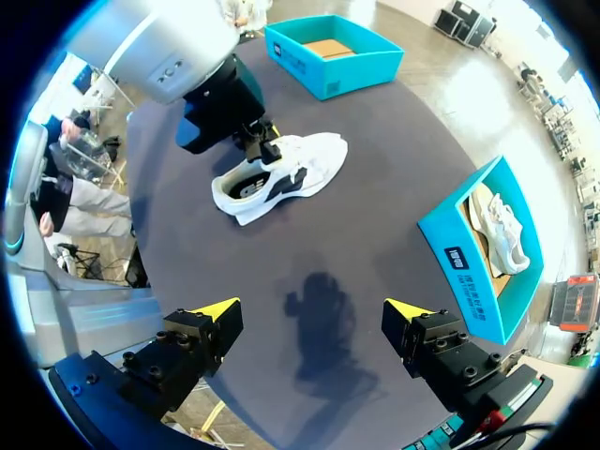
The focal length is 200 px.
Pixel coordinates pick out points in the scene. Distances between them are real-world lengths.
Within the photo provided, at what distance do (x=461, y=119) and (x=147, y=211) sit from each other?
2631mm

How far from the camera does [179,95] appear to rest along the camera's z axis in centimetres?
9.8

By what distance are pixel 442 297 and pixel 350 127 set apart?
0.482m

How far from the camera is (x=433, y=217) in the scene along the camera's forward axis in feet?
1.122

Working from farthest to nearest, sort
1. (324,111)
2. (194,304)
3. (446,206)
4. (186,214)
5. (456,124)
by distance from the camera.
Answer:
(456,124), (324,111), (186,214), (194,304), (446,206)

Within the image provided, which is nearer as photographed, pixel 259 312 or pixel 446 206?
pixel 446 206

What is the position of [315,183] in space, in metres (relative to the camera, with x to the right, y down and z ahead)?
(0.004, -0.094, 0.384)

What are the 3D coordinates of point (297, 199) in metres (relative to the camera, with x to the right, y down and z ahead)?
(-0.033, -0.066, 0.413)

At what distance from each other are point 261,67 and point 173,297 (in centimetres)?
75.9

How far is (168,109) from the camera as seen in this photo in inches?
18.39

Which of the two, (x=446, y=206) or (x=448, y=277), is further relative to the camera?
(x=448, y=277)

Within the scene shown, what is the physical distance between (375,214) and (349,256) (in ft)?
0.356

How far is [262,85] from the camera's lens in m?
0.475

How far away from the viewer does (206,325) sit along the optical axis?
6.9 cm

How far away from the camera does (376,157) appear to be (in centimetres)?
43.6

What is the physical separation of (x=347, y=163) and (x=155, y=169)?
1.792 ft

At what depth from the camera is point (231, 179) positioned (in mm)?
342

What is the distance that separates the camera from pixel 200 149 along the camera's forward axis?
18.8 cm

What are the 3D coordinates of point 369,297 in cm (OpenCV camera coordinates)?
(11.7, 13.9, 38.1)

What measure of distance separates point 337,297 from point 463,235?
0.273m

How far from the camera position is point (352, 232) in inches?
15.88

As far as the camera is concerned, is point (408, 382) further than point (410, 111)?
No

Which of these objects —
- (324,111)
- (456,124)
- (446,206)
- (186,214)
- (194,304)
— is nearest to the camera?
(446,206)
